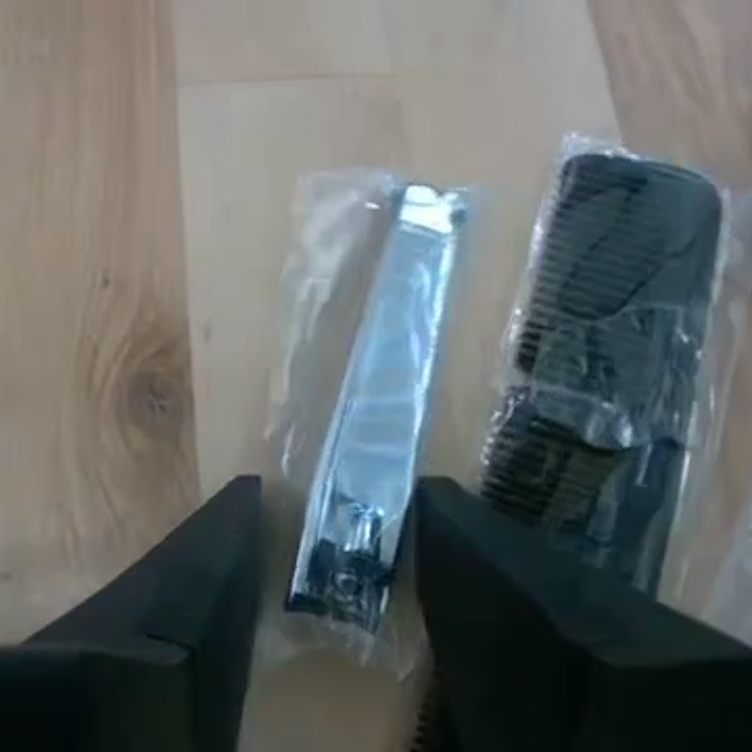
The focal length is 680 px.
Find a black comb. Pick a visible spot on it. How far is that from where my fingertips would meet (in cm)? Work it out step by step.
Where the fingertips would meet: pixel (346, 500), depth ≈ 11.0 cm
Black comb: pixel (588, 441), depth ≈ 11.1 cm
Forward = object depth - fingertip depth = 11.1 - 11.0 = 0.1 cm
Right of the fingertips ≈ 4.0 cm
Down from the fingertips ≈ -0.9 cm
Distance = √(forward² + right² + down²) = √(0.1² + 4.0² + (-0.9)²) = 4.1 cm
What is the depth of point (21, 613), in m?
0.106
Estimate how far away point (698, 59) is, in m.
0.140
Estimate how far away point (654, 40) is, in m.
0.141
